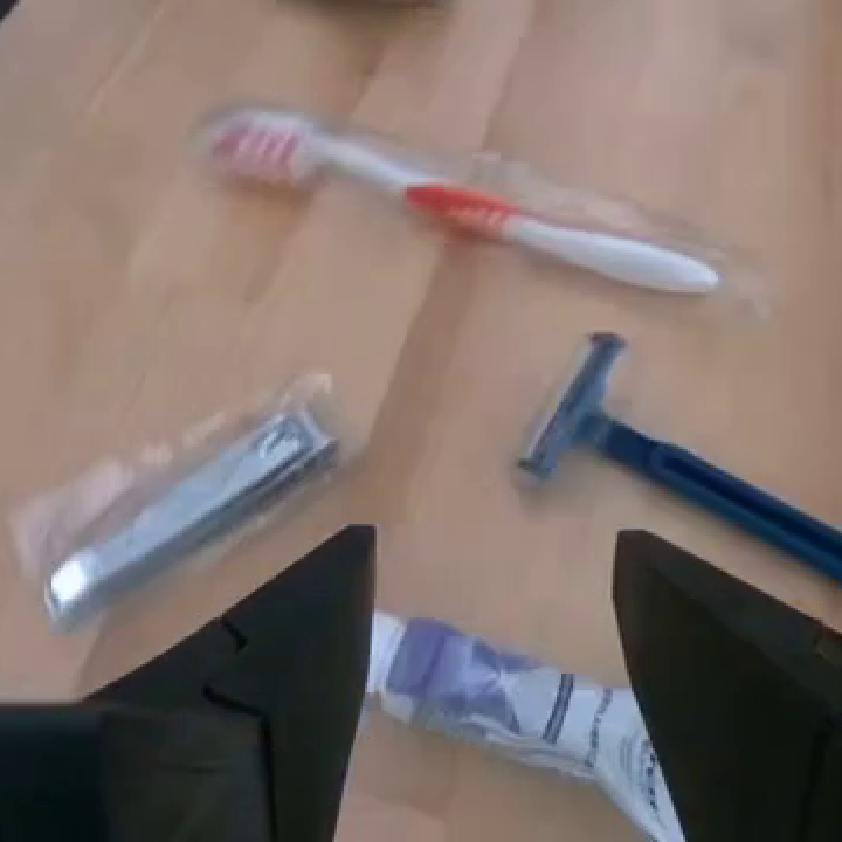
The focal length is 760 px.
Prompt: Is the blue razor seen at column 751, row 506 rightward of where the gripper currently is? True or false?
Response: true

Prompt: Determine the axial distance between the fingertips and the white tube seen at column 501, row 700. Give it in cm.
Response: Close to 2.8 cm.

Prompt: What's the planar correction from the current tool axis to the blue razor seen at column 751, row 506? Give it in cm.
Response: In gripper coordinates, pointing the fingers straight at the blue razor seen at column 751, row 506 calls for a shift of 6.5 cm to the right and 2.7 cm down.

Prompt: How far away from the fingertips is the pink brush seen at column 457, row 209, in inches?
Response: It's 5.7 in.

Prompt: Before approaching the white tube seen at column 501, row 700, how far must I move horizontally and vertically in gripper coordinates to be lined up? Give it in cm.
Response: Shift 0.2 cm to the right and 5.0 cm down.

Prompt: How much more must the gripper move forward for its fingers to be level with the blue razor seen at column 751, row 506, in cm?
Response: About 6.9 cm, forward only.

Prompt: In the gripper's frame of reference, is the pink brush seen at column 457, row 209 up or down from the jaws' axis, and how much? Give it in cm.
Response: The up/down move of the end effector in its own frame that lines it up with the pink brush seen at column 457, row 209 is 3.6 cm up.

